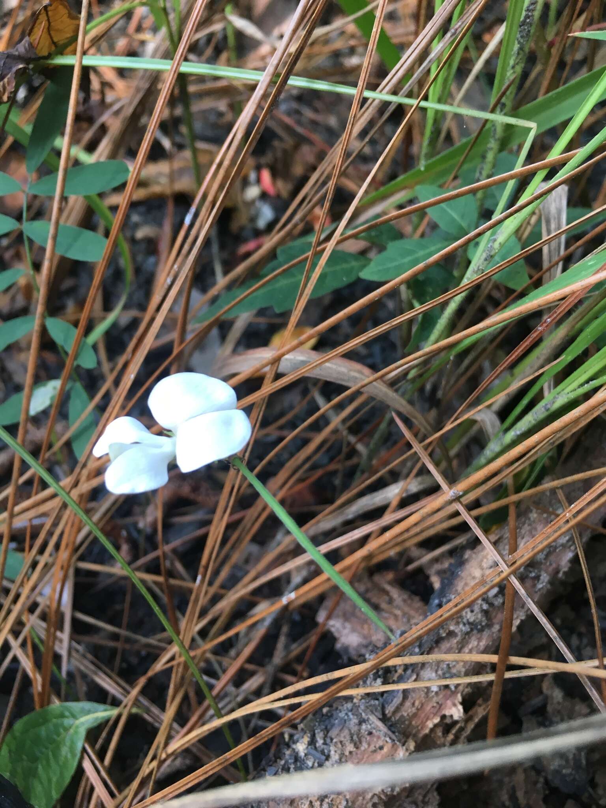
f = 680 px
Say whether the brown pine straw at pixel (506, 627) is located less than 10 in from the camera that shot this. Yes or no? yes
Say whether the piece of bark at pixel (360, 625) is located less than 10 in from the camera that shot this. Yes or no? yes
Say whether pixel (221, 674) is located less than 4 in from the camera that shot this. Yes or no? no
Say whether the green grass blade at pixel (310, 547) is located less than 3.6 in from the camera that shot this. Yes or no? no
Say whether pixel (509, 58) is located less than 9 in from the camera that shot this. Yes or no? yes
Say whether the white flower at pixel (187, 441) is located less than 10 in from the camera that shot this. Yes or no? yes
